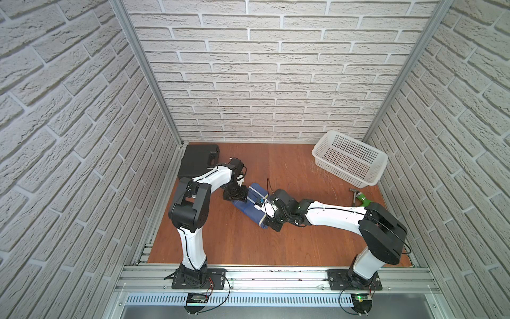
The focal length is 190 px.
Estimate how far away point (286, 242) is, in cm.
85.6
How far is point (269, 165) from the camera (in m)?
1.120
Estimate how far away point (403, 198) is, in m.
0.919
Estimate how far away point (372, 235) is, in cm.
44.7
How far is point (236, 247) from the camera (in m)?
0.839
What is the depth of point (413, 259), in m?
0.856
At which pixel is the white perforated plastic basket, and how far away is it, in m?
(358, 164), 1.120 m
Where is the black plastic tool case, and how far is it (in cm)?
(196, 158), 107.1 cm
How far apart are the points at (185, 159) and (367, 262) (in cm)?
94.9
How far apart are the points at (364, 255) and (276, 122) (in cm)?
80.6
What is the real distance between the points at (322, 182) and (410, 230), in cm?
43.7
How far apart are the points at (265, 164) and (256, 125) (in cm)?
25.2
